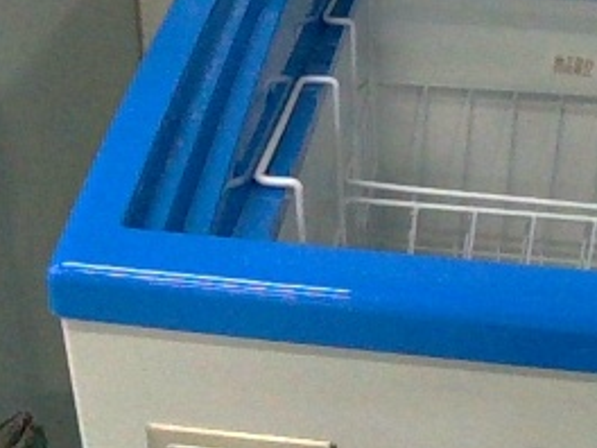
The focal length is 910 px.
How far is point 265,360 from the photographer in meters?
0.309

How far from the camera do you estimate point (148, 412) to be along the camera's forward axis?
0.330 m

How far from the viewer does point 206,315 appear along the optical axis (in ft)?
0.991

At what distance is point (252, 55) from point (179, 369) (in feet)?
0.610

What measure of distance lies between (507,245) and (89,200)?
404 millimetres

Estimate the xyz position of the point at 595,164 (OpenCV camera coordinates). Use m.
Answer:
(0.273, -0.055, 0.824)

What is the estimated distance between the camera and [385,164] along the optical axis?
0.853 m

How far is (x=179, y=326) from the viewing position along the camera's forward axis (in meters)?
0.307

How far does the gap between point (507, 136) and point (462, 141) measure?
4.1 cm

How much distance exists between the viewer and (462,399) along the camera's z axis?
0.991ft

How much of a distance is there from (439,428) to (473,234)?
350 mm

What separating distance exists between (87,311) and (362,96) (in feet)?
1.465

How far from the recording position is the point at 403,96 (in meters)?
0.819

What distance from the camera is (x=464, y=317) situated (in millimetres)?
282

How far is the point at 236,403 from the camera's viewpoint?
32.1cm

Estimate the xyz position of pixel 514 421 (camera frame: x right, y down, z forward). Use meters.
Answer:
(0.074, 0.068, 0.303)

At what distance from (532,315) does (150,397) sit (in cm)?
13.9

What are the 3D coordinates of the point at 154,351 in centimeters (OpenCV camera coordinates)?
(-5.0, 4.5, 31.6)
